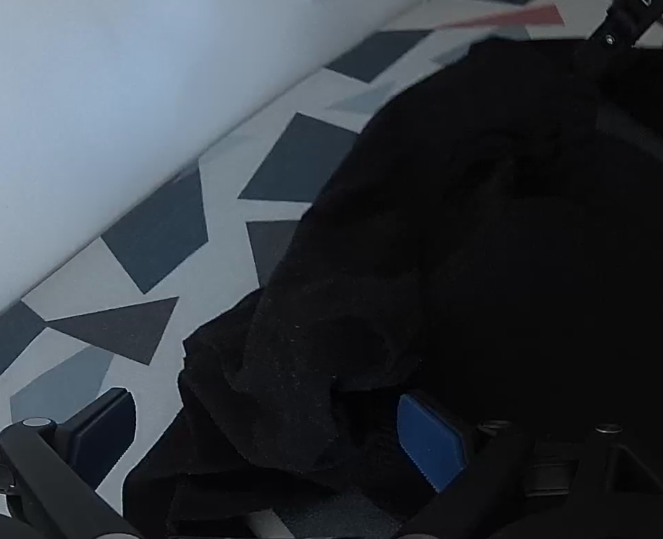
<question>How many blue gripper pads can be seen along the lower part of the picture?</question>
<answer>There are two blue gripper pads.</answer>
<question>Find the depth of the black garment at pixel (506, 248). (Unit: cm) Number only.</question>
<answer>24.4</answer>
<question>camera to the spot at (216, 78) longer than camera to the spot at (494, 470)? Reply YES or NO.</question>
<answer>YES.</answer>
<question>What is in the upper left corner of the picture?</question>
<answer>It is a plain, pale surface that looks like a wall.</answer>
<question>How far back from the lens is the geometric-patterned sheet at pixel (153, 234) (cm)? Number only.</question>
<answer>39.5</answer>
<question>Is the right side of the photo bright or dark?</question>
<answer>The right side of the photo is very dark, with little detail visible.</answer>
